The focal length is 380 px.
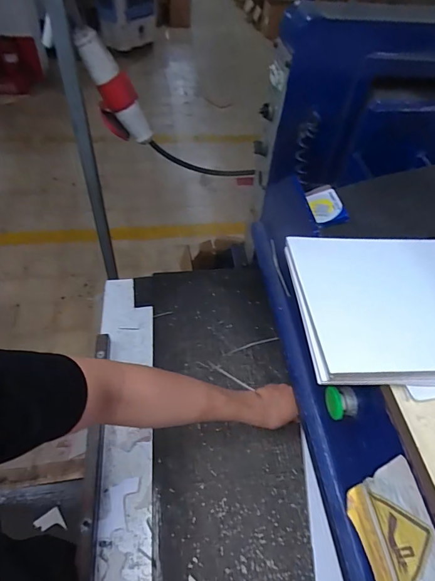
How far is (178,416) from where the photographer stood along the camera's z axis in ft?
1.693

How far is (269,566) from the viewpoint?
1.846 feet

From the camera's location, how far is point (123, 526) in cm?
60.4

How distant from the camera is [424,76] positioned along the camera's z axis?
67.3 centimetres

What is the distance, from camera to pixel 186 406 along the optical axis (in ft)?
1.701

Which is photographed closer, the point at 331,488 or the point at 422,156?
the point at 331,488

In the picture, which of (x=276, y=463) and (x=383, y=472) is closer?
(x=383, y=472)

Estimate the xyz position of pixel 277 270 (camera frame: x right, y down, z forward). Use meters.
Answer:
(0.114, -0.037, 0.718)

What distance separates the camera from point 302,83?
2.140 feet

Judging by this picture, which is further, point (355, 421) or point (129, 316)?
point (129, 316)

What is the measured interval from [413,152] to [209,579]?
81.8cm

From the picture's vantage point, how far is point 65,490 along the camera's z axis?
133.5 cm

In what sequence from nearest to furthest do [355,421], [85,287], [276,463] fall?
[355,421], [276,463], [85,287]

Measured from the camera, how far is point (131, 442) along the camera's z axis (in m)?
0.685

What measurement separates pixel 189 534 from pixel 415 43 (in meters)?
0.876

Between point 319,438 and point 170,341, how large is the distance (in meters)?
0.364

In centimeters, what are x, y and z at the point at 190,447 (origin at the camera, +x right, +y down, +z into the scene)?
(-4.7, 27.3, 66.2)

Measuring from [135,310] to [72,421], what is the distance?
0.488 metres

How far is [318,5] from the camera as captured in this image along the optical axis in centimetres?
65.9

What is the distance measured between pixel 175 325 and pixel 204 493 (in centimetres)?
33.9

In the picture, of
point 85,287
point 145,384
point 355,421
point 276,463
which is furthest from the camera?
point 85,287

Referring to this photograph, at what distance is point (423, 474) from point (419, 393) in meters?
0.087

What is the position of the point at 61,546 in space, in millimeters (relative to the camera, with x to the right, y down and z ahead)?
(-233, 383, 570)
